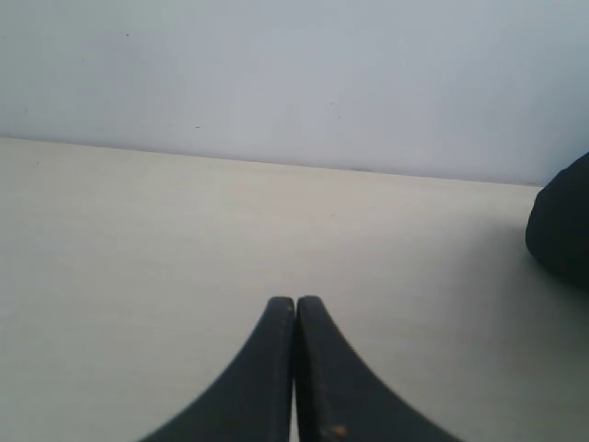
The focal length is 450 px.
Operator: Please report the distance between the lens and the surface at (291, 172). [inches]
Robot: 25.8 inches.
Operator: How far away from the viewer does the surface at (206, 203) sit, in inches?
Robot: 21.5 inches.
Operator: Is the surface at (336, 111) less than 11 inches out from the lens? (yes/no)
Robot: No.
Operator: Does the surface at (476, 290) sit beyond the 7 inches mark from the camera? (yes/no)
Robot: Yes.
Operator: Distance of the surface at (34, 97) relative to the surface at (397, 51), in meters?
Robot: 0.526 meters.
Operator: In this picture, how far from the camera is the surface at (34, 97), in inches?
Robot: 26.6 inches.
